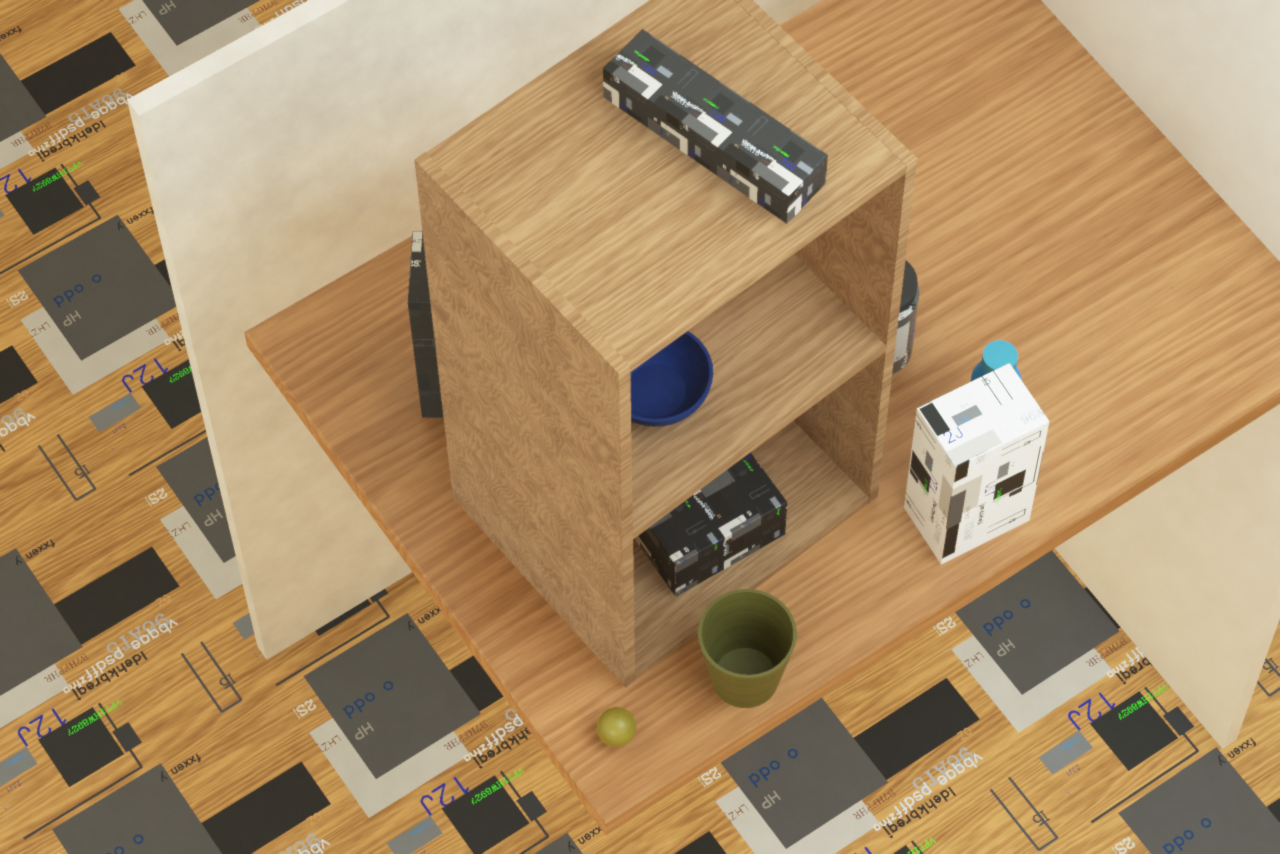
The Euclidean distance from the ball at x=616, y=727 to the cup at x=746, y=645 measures 0.5 feet.
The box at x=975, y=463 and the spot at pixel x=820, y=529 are 0.7 feet apart.
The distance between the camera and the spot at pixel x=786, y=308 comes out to 9.3 feet.
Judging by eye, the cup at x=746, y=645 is 9.8 feet from the camera.
